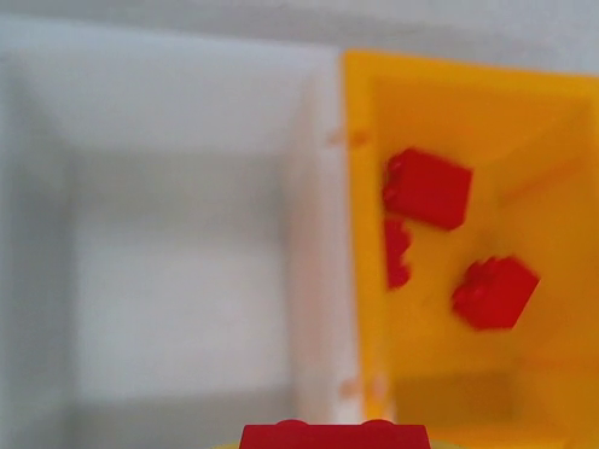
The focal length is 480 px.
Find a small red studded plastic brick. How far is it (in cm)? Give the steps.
Location: (428, 187)
Edges: (387, 175), (467, 200)
Apparent size = √((467 - 387)² + (200 - 175)²) = 84 px
Actual size ≈ 4.3 cm
Distance from the camera = focal length × actual size / apparent size = 480 × 4.3 / 84 = 24.6 cm
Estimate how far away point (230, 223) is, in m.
0.23
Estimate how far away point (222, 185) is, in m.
0.23
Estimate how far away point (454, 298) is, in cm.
24.8
